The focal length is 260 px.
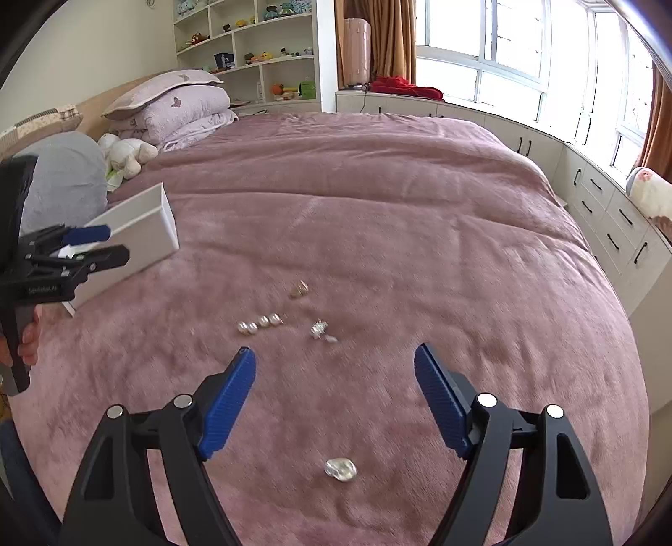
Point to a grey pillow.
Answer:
(63, 185)

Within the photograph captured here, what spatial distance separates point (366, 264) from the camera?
0.34 metres

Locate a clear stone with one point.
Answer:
(340, 469)

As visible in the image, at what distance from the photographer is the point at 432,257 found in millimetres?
347

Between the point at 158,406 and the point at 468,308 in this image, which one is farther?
the point at 468,308

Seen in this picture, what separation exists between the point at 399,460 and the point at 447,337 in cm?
14.0

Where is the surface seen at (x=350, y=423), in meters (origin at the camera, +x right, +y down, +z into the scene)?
(0.012, 0.127, 0.202)

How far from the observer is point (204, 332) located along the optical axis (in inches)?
10.77

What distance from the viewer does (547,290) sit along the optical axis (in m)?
0.28

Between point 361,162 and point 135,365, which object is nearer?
point 135,365

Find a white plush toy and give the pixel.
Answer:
(124,153)

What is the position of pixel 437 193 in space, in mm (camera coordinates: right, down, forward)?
(199, -168, 460)

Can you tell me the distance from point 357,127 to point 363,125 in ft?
0.10

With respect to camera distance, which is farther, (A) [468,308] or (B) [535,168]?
(B) [535,168]

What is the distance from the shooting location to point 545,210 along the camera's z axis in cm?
43.7

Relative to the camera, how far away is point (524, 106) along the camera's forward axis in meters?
1.50

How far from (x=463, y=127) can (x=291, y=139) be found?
751 mm

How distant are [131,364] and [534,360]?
1.561 feet

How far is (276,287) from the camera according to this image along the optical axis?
1.057ft

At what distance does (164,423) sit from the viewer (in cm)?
5.7
